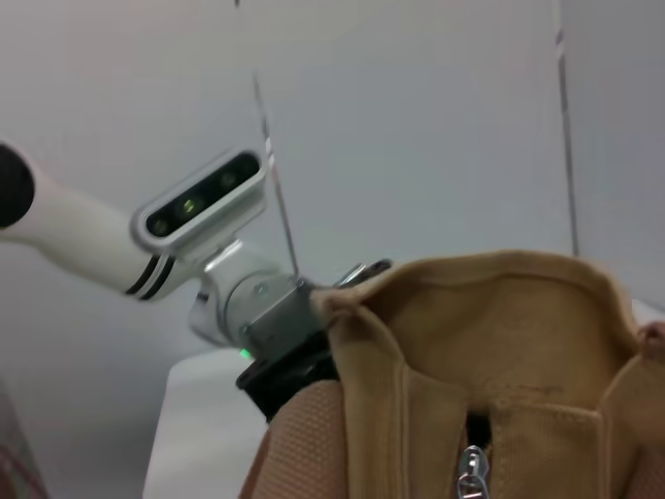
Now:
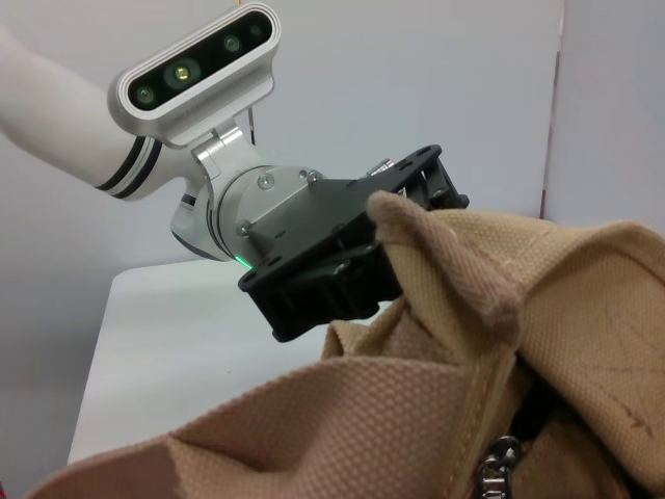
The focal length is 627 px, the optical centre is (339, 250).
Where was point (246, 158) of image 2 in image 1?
[246, 266]
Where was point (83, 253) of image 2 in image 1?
[141, 346]
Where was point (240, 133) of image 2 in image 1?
[241, 244]
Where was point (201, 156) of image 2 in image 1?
[209, 266]
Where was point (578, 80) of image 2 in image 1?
[590, 146]
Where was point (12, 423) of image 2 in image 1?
out of view
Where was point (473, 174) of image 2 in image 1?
[501, 241]
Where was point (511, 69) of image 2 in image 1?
[525, 141]
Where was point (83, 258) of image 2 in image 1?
[141, 350]
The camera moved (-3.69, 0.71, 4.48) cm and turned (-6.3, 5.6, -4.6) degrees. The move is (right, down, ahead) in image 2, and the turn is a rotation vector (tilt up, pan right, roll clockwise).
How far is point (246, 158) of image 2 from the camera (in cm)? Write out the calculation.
In image 1: (246, 266)
Lens distortion: small
With the camera's turn undone = (246, 266) rotated by (6.3, -5.6, 4.6) degrees = (184, 186)
Shift in x = 184 - 246 = -62 px
Pixels from centre = 184 - 339 = -155 px
Depth = (focal length × move right - pixels from centre × move ahead) / shift = (627 × (-3.69) - (-155) × 4.48) / (-62) = (-2313.63 - (-694.4)) / (-62) = -1619.23 / (-62) = 26.1 cm
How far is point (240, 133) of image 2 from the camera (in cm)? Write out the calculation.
In image 1: (241, 244)
Lens distortion: small
With the camera's turn undone = (241, 244) rotated by (6.3, -5.6, 4.6) degrees = (180, 163)
Shift in x = 180 - 240 = -60 px
Pixels from centre = 180 - 339 = -159 px
Depth = (focal length × move right - pixels from centre × move ahead) / shift = (627 × (-3.69) - (-159) × 4.48) / (-60) = (-2313.63 - (-712.32)) / (-60) = -1601.31 / (-60) = 26.7 cm
